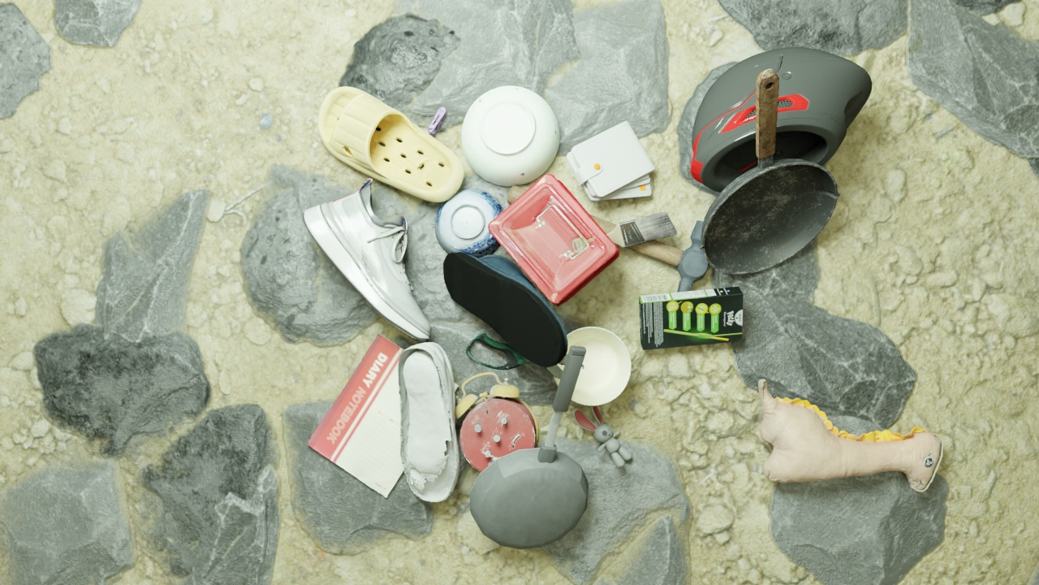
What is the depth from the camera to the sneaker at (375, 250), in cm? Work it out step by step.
Edges: (316, 205), (428, 339)
True size parallel to the image plane ~ 26.4 cm
Apparent size = sqrt((428 - 316)**2 + (339 - 205)**2) = 175 px
Focal length ~ 740 px
Distance = focal length * true size / apparent size = 740 * 26.4 / 175 = 111.6 cm
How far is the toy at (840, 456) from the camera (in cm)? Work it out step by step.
Edges: (759, 427), (932, 482)
True size parallel to the image plane ~ 26.6 cm
Apparent size = sqrt((932 - 759)**2 + (482 - 427)**2) = 182 px
Distance = focal length * true size / apparent size = 740 * 26.6 / 182 = 108.2 cm
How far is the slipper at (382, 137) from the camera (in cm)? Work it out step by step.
Edges: (320, 106), (460, 188)
True size parallel to the image plane ~ 24.4 cm
Apparent size = sqrt((460 - 320)**2 + (188 - 106)**2) = 162 px
Distance = focal length * true size / apparent size = 740 * 24.4 / 162 = 111.5 cm
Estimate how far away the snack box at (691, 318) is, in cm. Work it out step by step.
Edges: (640, 322), (745, 313)
True size parallel to the image plane ~ 15.7 cm
Apparent size = sqrt((745 - 640)**2 + (322 - 313)**2) = 105 px
Distance = focal length * true size / apparent size = 740 * 15.7 / 105 = 110.6 cm
